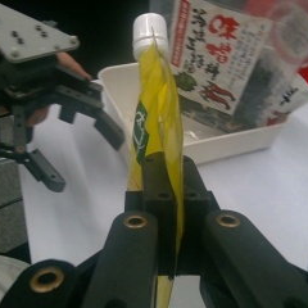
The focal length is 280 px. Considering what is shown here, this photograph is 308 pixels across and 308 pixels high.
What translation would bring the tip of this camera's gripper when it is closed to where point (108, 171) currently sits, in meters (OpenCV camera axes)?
(-0.064, 0.016, 0.251)

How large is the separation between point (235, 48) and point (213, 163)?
0.15m

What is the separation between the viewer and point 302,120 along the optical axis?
1.485 ft

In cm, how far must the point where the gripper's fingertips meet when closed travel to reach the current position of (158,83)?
3.5

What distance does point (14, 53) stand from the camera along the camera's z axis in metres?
0.21

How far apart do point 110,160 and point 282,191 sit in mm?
220

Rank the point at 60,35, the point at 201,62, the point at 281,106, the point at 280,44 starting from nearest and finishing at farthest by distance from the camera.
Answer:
1. the point at 60,35
2. the point at 280,44
3. the point at 201,62
4. the point at 281,106

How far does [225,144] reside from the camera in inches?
13.88

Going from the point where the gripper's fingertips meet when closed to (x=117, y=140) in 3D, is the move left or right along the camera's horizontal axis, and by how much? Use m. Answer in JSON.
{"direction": "left", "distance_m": 0.041}

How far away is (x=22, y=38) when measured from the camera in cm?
21.9

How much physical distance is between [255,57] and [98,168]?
226 mm

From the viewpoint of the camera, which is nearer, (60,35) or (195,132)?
(60,35)

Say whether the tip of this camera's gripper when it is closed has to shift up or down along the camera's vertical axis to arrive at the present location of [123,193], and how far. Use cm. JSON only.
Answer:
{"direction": "down", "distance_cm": 4.1}

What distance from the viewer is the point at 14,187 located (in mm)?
1140

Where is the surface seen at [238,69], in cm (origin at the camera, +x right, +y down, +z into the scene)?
(8.9, -9.0, 30.0)

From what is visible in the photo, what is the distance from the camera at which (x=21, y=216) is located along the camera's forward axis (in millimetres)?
1058

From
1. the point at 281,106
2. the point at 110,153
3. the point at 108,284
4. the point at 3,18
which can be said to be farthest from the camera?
the point at 110,153

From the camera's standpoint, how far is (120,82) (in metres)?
0.39

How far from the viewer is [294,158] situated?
0.39 m

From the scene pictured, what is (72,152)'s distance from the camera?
38.6 centimetres

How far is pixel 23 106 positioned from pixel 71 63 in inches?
2.79

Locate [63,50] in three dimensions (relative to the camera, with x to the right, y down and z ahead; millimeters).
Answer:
(-79, -91, 241)

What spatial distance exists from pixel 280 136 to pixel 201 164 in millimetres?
138

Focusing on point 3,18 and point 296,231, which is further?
point 296,231

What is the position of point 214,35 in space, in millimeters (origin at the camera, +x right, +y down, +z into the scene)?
(62, -121, 286)

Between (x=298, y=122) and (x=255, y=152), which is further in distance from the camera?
(x=298, y=122)

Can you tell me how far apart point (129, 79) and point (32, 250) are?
249mm
